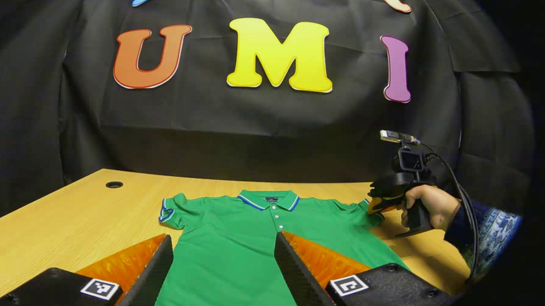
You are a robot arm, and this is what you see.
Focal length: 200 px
In the real scene, the point at <211, 163> and the point at <227, 191> are separated by 134 millimetres, point to point.
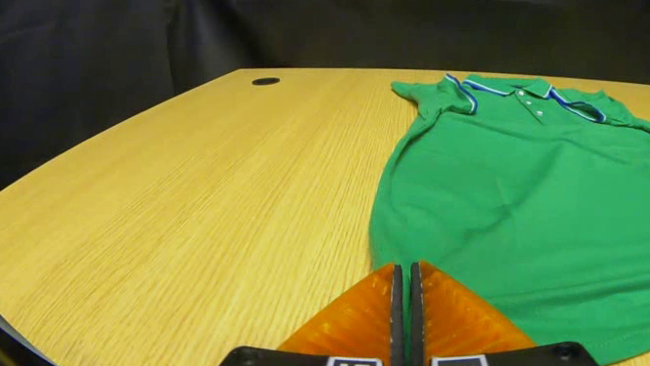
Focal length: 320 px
In the real scene, the point at <394, 110> and the point at <401, 158> are separated by 136 millimetres, point to point.
